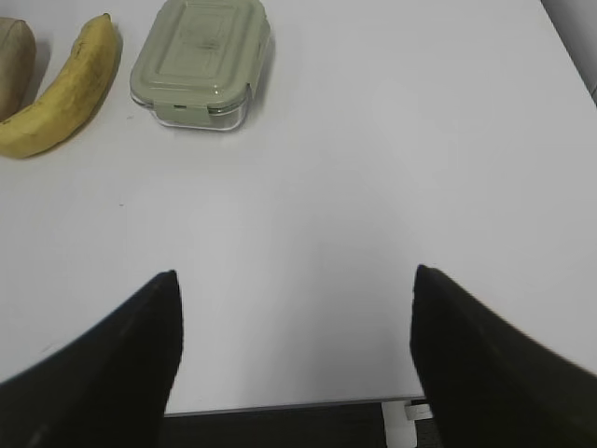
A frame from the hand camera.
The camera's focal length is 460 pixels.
How much approach distance remains between the fingertips and the banana located at column 67, row 105 in centimeters? Tell me briefly.
31.5 cm.

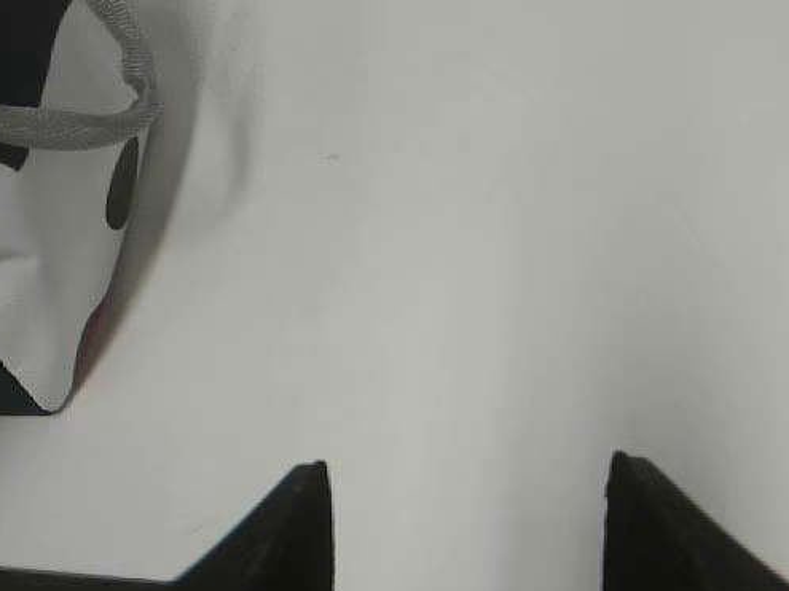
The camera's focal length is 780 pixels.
How much approach distance remains between the fingertips and the grey strap located at column 18, row 126 in centimeters? Tell me briefly.
20.1 cm.

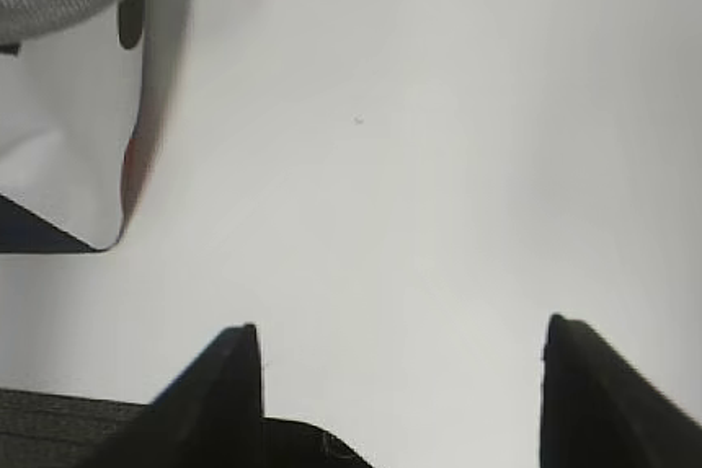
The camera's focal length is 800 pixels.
How much approach distance remains between the fingertips and the grey strap located at column 5, row 18 in centimeters? Tell me briefly.
16.3 cm.

